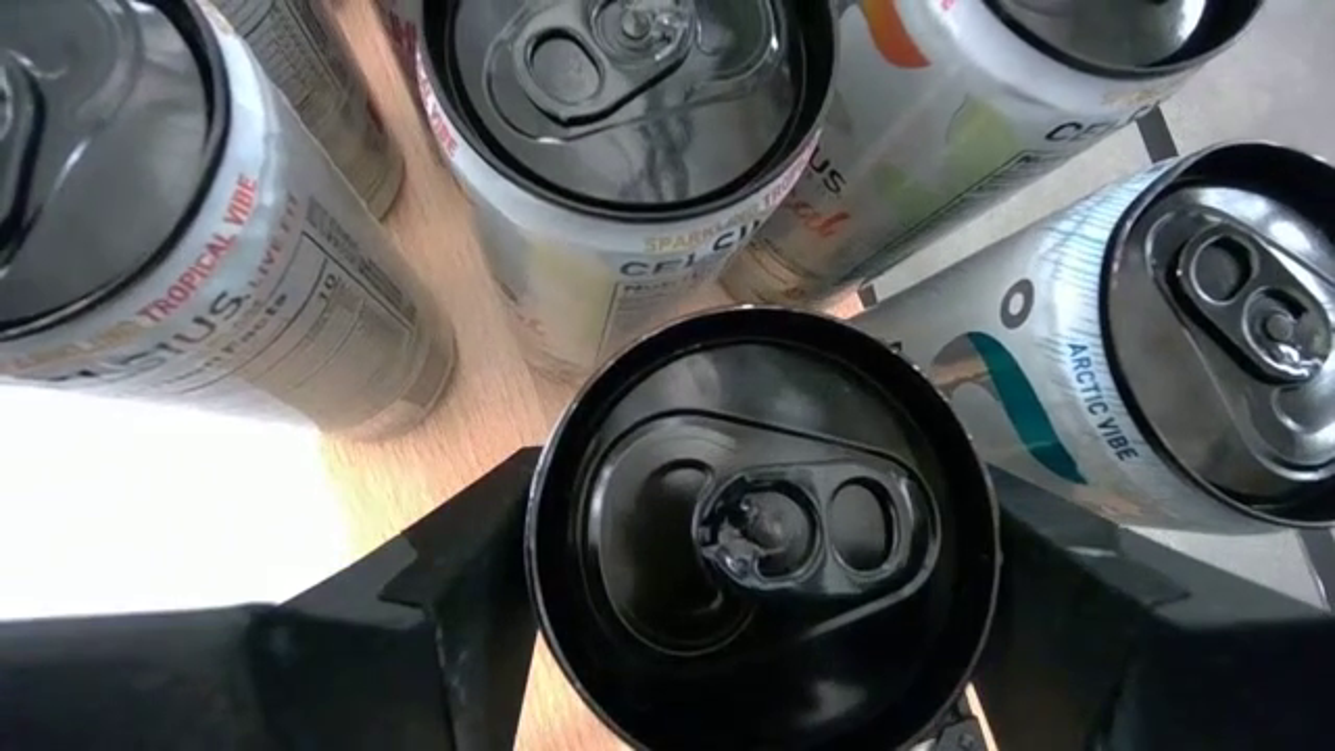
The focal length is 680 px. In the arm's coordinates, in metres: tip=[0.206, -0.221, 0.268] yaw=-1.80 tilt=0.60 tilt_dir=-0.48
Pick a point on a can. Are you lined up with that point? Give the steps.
Can: pixel (762, 524)
Going straight down, the gripper lands at: (729, 490)
Offset right in the picture ≈ -0.005 m, after correcting for the viewing angle (in raw pixels, the point is right of the landing spot)
Offset up in the picture ≈ -0.005 m
Picture right, in the arm's axes = (cos(yaw), sin(yaw)) = (cos(-1.80), sin(-1.80)) = (-0.227, -0.974)
Picture up, in the arm's axes = (-sin(yaw), cos(yaw)) = (0.974, -0.227)
Move = offset right × picture right + offset up × picture up = -0.005 × (-0.227, -0.974) + (-0.005) × (0.974, -0.227) = (-0.004, 0.006) m
Target = tip + move = (0.206, -0.221) + (-0.004, 0.006) = (0.202, -0.215) m
Length of the move = √((-0.004)² + 0.006²) = 0.007 m
Lined up (within 0.02 m)? 0.007 < 0.02, so yes
